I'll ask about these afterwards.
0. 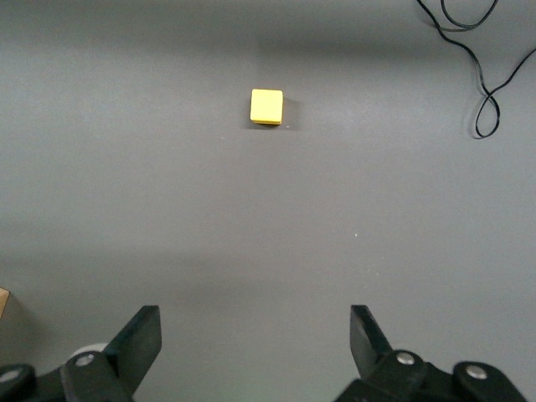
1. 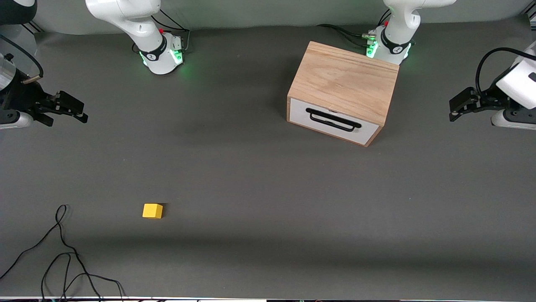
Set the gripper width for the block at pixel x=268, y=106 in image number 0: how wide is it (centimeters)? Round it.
About 5 cm
